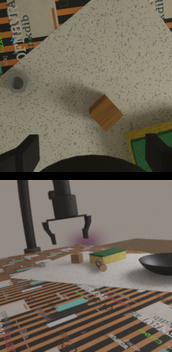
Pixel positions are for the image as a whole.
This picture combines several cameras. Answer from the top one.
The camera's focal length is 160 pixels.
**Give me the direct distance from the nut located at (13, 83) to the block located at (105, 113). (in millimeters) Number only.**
129

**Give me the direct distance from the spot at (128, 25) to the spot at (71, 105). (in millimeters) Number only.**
137

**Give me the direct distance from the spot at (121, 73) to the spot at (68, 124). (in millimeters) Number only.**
106

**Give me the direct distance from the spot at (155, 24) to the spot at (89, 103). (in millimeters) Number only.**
143

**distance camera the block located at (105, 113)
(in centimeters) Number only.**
19.3

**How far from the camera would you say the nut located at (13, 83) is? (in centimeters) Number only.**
21.3

